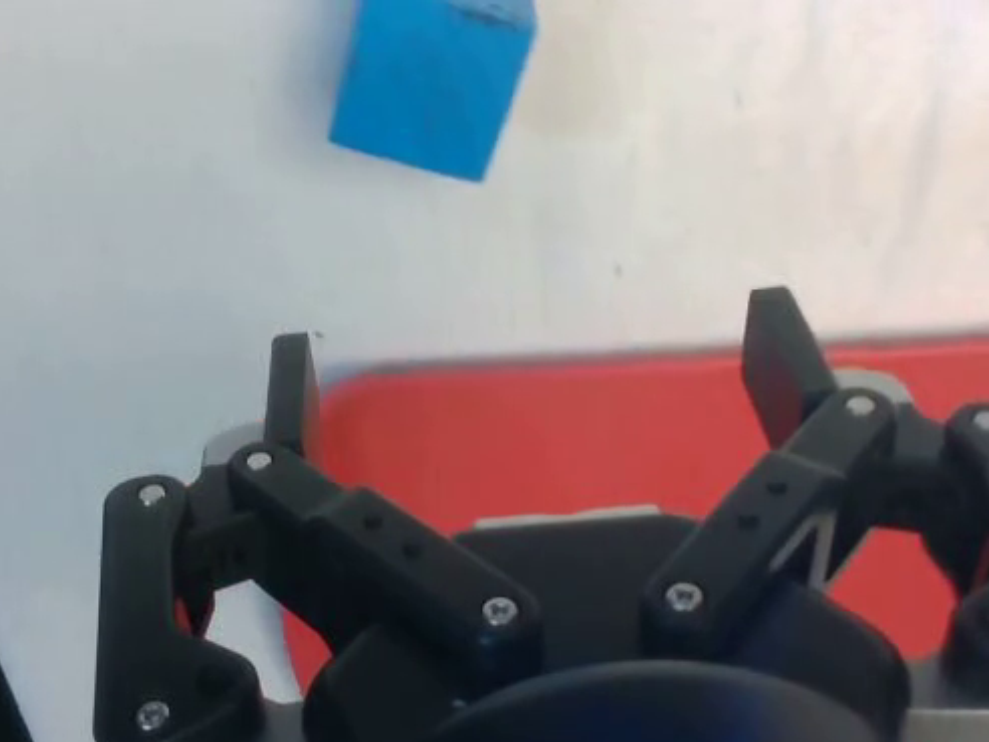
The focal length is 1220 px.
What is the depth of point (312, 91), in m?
0.409
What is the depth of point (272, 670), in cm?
59.3
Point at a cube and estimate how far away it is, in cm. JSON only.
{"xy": [433, 83], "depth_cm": 35.7}
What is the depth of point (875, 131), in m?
0.408
